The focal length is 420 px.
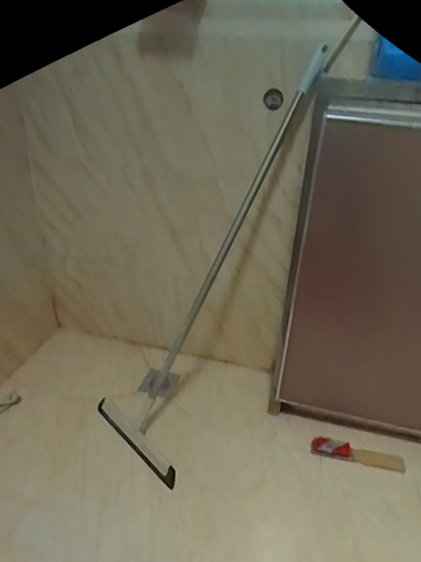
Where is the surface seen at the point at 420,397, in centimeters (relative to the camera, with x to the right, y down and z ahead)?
(50.9, 28.1, 101.4)

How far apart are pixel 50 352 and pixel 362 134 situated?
106.1cm

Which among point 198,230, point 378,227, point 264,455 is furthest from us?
point 198,230

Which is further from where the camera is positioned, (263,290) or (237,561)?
(263,290)

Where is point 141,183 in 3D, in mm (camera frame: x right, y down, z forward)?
(-175, -248, 1060)

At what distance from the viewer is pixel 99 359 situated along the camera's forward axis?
126.2cm

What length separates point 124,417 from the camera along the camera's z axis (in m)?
1.03

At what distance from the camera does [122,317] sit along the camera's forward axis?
1.38 m

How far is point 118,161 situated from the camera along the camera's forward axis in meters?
1.03

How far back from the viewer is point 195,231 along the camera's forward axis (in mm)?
1102

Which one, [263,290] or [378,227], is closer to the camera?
[378,227]

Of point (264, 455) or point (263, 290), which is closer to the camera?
point (264, 455)

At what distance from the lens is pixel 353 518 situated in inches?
34.18

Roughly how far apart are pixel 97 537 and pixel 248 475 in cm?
34.6

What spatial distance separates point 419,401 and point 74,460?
85.7cm

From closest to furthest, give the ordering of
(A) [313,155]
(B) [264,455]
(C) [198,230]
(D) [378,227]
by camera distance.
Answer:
(A) [313,155] → (D) [378,227] → (B) [264,455] → (C) [198,230]

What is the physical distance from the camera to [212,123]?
96.1cm

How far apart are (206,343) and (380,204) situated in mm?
625

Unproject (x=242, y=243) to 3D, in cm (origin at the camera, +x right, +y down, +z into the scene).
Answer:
(8.1, -9.6, 106.6)

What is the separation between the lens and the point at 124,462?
3.317 feet

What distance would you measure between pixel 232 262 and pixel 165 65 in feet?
1.58

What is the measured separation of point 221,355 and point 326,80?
2.680 ft

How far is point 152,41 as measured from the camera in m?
0.92
